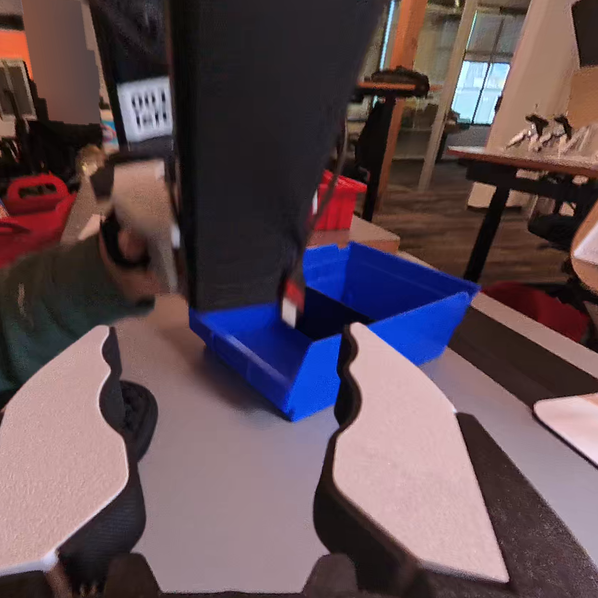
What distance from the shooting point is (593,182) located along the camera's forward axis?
1.89 meters

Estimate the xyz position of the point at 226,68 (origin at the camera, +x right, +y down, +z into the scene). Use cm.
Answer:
(-1.9, -5.3, 9.9)

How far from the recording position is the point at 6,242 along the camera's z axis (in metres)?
0.87

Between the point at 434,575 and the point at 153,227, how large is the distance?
145 millimetres

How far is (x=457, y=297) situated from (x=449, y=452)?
1.442 feet

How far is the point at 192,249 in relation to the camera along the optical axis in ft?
0.48

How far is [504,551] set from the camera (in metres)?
0.06

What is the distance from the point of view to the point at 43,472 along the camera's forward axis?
6.3cm

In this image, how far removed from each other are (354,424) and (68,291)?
29.3 cm

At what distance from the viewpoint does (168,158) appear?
22.8 cm

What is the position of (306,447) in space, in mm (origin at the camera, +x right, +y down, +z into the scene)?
(5, 147, 374)

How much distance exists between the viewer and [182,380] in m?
0.44

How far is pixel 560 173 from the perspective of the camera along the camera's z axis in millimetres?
2012

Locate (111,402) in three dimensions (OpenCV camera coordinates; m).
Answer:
(-0.045, 0.025, 0.086)

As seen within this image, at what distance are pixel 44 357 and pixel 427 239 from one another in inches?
161.71

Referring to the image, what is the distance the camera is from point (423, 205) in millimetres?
5546
